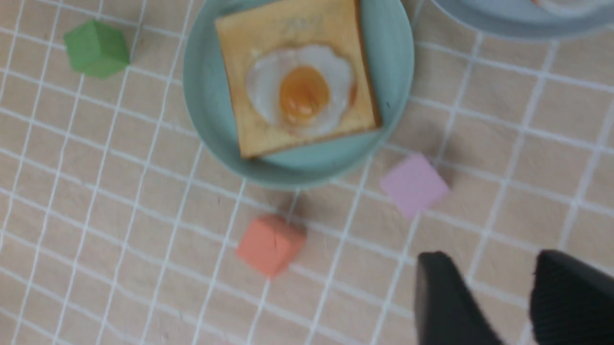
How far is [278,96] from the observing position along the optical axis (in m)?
0.332

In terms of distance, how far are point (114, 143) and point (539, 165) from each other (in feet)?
1.175

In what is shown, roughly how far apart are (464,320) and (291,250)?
255 mm

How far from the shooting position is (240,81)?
347 mm

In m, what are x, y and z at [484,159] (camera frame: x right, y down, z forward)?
(0.119, -0.015, 0.309)

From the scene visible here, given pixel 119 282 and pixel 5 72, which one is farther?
pixel 5 72

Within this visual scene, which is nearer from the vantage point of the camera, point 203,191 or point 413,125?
point 413,125

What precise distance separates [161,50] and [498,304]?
346mm

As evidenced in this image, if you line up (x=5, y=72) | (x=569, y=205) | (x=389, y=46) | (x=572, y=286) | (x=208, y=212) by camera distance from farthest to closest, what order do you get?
(x=5, y=72) → (x=208, y=212) → (x=389, y=46) → (x=569, y=205) → (x=572, y=286)

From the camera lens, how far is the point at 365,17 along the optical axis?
331 millimetres

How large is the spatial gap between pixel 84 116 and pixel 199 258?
0.180 m

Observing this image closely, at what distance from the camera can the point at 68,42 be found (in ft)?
1.245

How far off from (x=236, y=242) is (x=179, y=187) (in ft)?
0.238

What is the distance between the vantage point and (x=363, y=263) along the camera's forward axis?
1.109ft

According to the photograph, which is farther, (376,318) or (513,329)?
(376,318)

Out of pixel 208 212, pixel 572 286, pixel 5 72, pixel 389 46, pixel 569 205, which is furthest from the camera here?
pixel 5 72

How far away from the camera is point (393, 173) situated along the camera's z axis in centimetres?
29.7

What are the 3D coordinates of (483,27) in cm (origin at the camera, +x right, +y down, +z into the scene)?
(11.2, -10.3, 29.3)

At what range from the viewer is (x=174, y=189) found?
38.8 centimetres

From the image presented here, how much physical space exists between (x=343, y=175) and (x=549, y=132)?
5.79 inches

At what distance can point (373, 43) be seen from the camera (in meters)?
0.330

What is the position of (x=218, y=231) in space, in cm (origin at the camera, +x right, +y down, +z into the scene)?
(-8.4, 4.4, 37.6)

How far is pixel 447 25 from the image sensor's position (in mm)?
314
